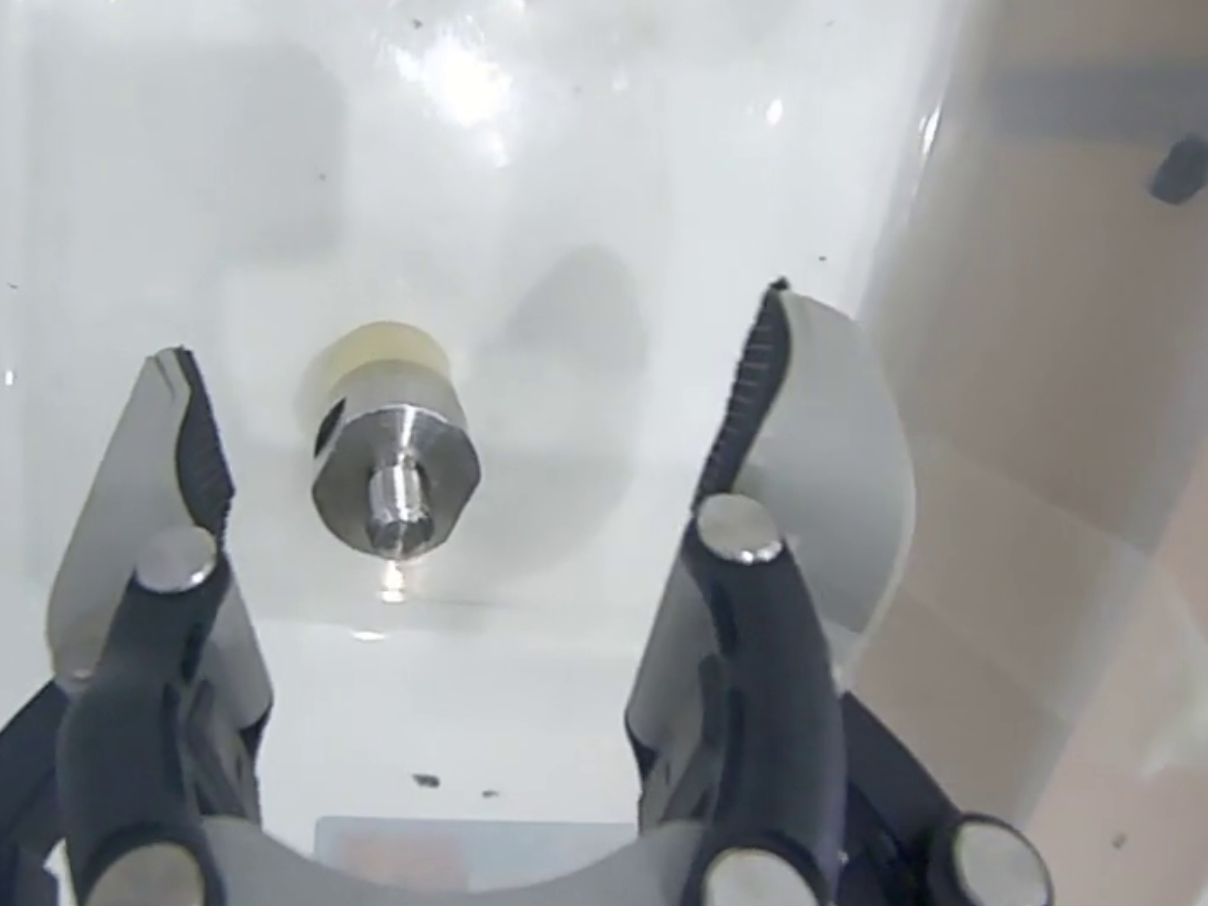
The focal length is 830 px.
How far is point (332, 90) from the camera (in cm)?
14.7
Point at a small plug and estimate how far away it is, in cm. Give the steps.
Position in the image: (387, 473)
Edge pixels: (314, 470), (465, 419)
Size in the image = sqrt((465 - 314)^2 + (470 - 419)^2) = 159 px
Physical size: about 2.3 cm
Depth = focal length * physical size / size in the image = 830 * 2.3 / 159 = 12.0 cm
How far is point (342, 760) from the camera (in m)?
0.190
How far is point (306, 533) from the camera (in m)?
0.173
